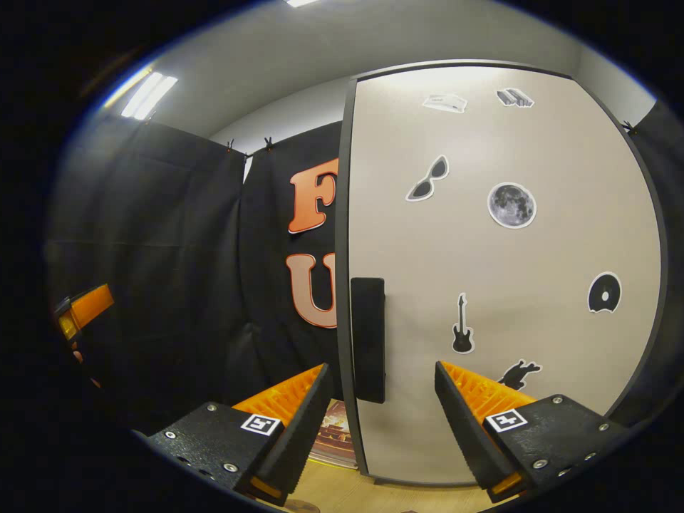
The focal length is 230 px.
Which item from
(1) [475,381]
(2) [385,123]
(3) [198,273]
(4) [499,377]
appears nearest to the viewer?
(1) [475,381]

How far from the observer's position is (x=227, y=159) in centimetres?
91.5

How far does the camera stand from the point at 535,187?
0.145m

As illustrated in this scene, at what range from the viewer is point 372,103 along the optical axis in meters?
0.233

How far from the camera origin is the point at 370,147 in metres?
0.227

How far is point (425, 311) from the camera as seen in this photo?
0.192 metres

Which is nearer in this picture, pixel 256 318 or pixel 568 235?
pixel 568 235

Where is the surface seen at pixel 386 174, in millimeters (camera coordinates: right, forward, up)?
(43, 217, 96)

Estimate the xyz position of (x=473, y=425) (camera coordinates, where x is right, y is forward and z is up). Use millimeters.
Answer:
(49, 56, -80)

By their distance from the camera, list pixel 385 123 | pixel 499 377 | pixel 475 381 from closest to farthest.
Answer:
pixel 475 381
pixel 499 377
pixel 385 123

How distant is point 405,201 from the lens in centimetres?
20.7

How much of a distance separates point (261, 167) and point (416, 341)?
92.9 cm

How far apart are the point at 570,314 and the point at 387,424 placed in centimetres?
24.2

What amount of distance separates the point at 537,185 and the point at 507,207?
0.146ft

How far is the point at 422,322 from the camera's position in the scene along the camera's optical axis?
0.192 m

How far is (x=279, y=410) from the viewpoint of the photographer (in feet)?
0.270

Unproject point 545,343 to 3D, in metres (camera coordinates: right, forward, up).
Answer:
(0.179, 0.130, -0.090)

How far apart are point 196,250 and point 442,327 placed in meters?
0.975

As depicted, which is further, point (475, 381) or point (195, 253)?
point (195, 253)

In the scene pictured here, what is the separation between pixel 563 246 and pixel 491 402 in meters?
0.166

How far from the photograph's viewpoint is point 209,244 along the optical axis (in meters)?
0.881

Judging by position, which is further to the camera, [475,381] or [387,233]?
[387,233]

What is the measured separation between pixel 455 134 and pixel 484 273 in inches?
6.54
